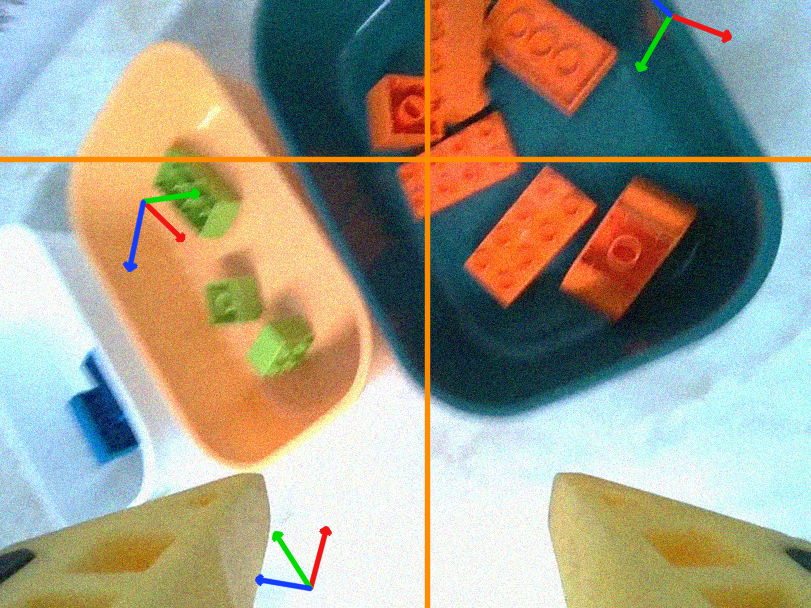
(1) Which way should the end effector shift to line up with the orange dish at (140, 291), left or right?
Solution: My answer: left.
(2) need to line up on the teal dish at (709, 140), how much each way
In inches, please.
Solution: You'd go 4.7 in to the right and 1.9 in up.
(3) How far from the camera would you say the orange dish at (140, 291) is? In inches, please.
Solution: Roughly 13.6 in.
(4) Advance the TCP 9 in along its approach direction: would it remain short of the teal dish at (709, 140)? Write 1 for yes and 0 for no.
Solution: 0
